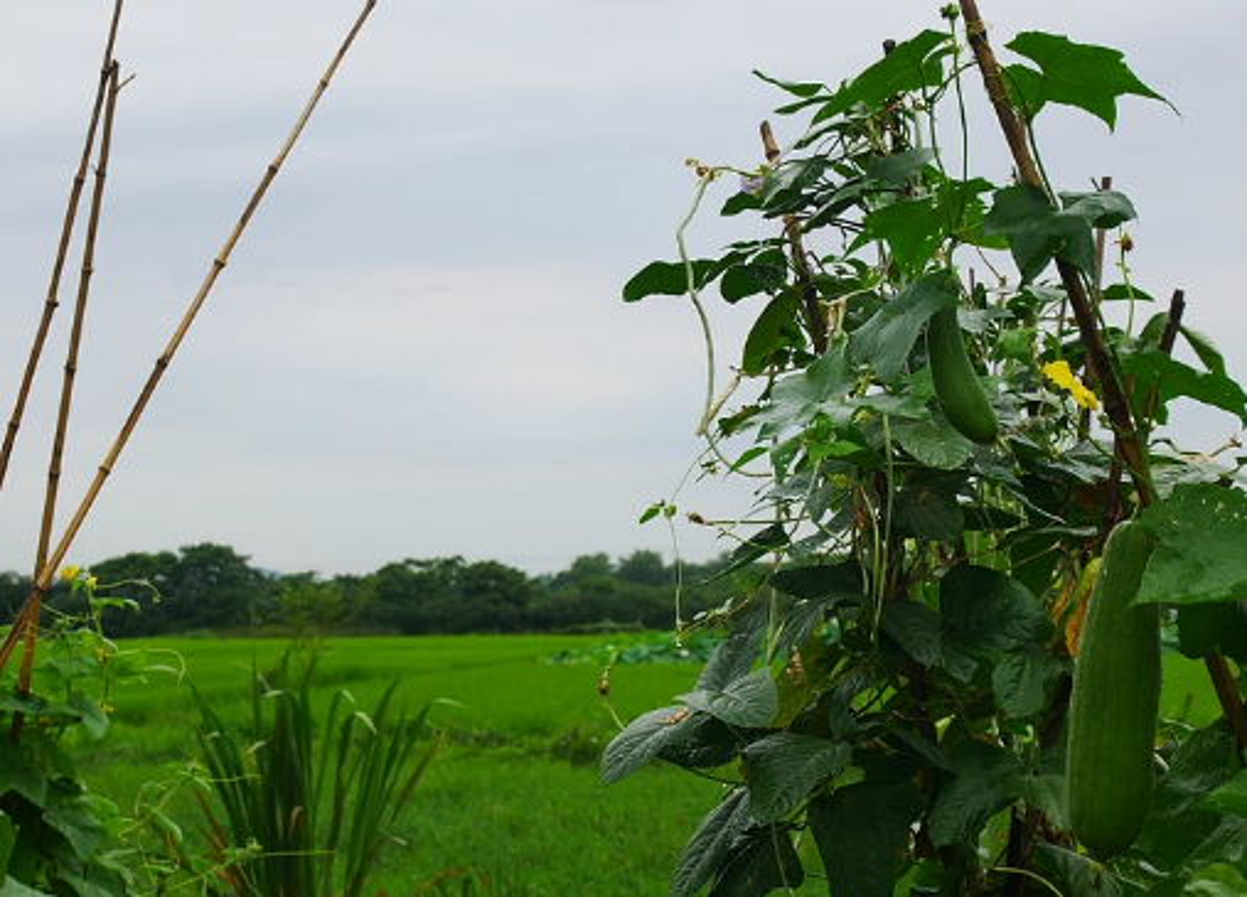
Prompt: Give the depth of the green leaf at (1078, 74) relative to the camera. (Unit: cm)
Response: 214

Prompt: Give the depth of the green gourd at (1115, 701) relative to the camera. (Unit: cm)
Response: 190

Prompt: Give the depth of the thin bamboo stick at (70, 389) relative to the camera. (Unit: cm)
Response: 253

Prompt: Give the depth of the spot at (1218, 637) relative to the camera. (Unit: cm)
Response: 209

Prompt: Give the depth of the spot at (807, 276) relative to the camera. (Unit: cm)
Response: 273

